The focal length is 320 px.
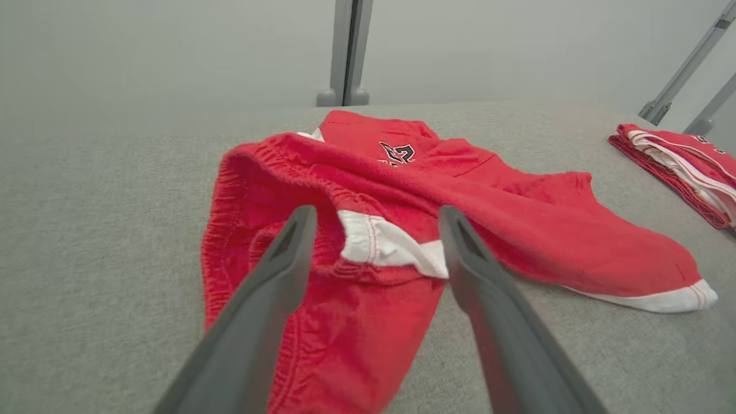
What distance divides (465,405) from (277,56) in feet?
1.929

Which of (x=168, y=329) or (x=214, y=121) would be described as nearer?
(x=168, y=329)

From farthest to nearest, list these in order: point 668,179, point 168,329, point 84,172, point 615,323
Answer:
point 668,179 → point 84,172 → point 615,323 → point 168,329

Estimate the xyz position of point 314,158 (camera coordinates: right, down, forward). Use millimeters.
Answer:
(-28, -26, 173)

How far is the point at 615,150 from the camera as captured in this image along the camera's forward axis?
36.7 cm

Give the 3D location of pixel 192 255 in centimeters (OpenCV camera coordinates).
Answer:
(-10.6, 2.9, 20.1)

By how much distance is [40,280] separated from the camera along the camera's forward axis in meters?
0.180

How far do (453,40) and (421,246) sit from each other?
2.009 feet

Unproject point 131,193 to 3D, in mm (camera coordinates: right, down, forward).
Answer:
(-169, -10, 234)

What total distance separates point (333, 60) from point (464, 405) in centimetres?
59.2

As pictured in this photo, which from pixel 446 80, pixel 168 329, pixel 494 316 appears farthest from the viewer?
pixel 446 80

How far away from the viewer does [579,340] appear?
0.188 metres

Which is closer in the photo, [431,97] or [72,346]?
[72,346]

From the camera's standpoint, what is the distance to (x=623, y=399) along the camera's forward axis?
0.169 meters

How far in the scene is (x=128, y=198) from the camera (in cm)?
23.0

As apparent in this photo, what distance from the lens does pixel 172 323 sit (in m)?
0.171

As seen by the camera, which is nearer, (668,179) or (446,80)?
(668,179)

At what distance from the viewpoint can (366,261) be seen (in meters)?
0.142

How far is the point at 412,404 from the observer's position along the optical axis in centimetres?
15.7

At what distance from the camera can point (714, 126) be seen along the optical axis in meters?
0.866

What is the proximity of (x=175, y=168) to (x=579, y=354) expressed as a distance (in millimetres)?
312

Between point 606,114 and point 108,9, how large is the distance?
75.3 centimetres

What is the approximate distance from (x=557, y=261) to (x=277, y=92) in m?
0.575
